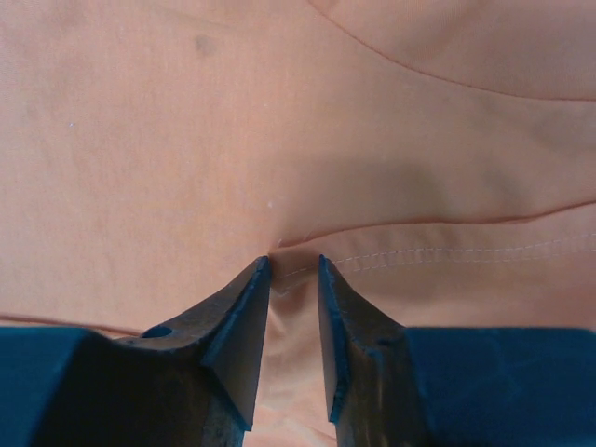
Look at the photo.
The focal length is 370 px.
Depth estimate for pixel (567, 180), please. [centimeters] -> 14.4 centimeters
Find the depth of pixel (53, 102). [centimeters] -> 13.6 centimeters
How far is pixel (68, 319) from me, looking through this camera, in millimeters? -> 175 millimeters
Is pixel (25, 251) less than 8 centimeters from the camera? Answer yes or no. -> no
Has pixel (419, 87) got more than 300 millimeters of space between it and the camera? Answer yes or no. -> no
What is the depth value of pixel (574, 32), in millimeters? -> 124 millimeters
